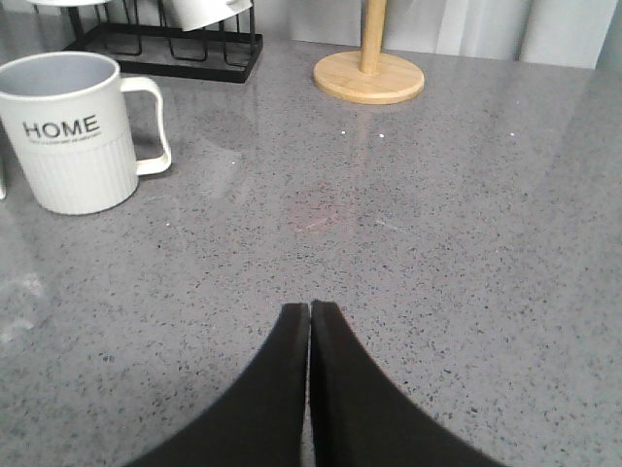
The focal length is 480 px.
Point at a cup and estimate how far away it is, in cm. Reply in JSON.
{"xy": [63, 112], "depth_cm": 31.1}
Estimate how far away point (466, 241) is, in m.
0.361
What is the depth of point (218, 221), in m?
0.365
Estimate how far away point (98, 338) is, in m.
0.279
